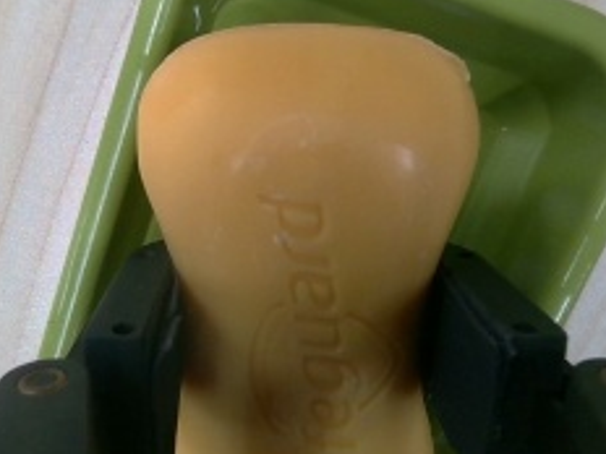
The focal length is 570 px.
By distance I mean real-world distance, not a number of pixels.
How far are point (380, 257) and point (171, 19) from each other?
4.5 centimetres

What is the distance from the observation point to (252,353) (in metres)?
0.081

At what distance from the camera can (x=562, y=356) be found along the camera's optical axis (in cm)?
7.3

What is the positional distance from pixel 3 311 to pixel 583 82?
5.41 inches

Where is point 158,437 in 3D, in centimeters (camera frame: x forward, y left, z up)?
(7.1, 1.9, -2.7)

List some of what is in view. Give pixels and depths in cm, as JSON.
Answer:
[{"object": "green soap dish", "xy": [594, 103], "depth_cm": 10.7}]

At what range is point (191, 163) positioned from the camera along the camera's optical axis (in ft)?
0.241

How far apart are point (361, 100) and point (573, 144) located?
0.058m

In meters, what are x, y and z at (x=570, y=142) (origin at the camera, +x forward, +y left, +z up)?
(0.114, -0.050, 0.016)

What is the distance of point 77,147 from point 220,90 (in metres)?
0.073

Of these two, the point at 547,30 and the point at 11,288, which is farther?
the point at 11,288

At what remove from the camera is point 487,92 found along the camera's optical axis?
129mm

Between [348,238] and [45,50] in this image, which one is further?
[45,50]

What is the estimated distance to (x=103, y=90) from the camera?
13.0cm

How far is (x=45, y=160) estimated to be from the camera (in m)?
0.132

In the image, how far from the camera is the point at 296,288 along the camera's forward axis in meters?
0.078

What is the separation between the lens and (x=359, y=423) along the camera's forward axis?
0.275 feet
